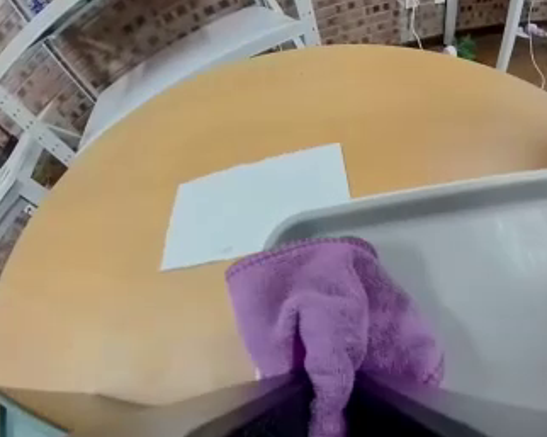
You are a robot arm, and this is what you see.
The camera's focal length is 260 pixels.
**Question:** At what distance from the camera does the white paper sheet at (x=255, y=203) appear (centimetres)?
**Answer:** It's 19.2 cm away.

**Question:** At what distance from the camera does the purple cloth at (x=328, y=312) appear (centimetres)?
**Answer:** It's 9.1 cm away.

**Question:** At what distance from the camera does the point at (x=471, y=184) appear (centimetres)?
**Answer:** It's 10.8 cm away.

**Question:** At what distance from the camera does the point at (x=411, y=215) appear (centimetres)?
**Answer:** It's 12.3 cm away.

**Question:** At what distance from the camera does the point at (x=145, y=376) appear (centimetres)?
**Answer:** It's 14.7 cm away.

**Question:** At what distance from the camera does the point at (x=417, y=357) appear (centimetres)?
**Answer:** It's 8.8 cm away.

